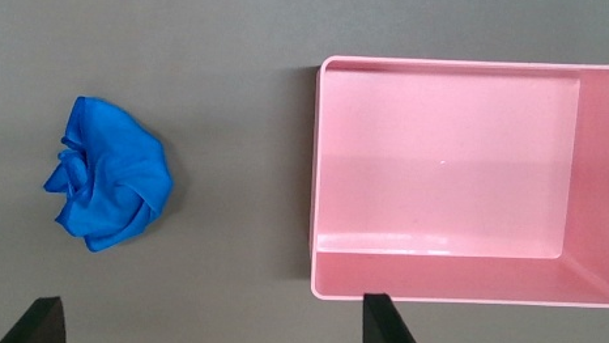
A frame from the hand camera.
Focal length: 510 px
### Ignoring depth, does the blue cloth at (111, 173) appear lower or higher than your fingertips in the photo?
In the photo, the blue cloth at (111, 173) appears higher than the fingertips.

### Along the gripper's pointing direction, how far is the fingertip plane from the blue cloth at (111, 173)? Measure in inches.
16.0 in forward.

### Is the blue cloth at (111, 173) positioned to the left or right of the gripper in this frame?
The blue cloth at (111, 173)? left.

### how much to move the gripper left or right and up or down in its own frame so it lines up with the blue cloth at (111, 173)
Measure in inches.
It's 5.5 in left and 1.9 in down in the gripper's frame.

